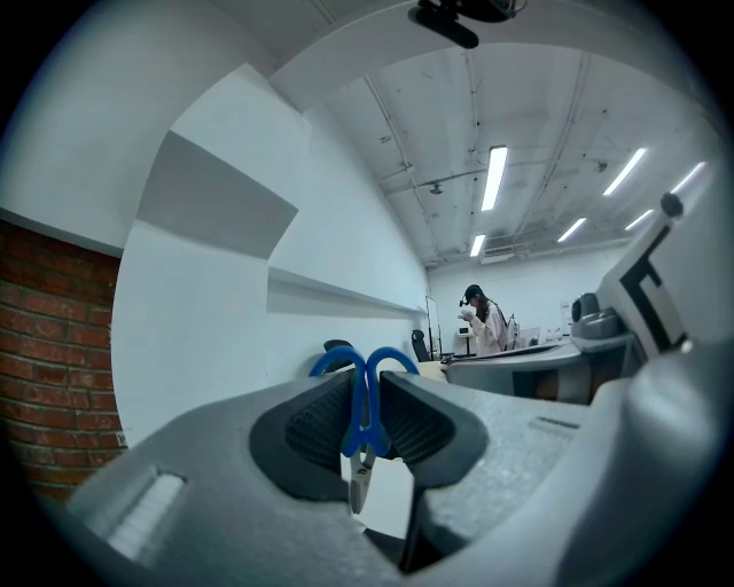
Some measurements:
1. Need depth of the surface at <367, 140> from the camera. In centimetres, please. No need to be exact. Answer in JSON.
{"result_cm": 148}
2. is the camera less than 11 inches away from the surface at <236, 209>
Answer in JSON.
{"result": false}
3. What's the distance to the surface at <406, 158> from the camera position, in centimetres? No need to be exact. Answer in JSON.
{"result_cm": 164}
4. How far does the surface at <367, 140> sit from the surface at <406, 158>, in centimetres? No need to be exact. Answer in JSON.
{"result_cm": 48}
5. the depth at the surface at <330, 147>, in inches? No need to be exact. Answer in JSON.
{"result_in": 44}
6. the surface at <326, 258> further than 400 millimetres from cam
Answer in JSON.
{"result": true}
